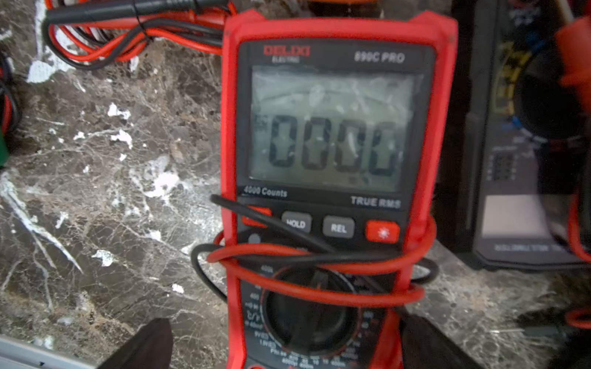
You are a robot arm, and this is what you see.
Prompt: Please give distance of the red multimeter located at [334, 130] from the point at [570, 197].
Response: approx. 10.3 centimetres

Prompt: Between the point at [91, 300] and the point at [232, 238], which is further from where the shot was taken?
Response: the point at [91, 300]

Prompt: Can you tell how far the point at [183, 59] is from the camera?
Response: approx. 13.8 centimetres

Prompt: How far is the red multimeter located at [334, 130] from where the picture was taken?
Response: approx. 8.2 centimetres

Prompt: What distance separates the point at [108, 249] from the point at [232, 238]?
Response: approx. 13.1 centimetres

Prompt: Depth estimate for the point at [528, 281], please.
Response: approx. 14.0 centimetres

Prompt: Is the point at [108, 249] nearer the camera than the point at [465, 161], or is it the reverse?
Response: the point at [465, 161]

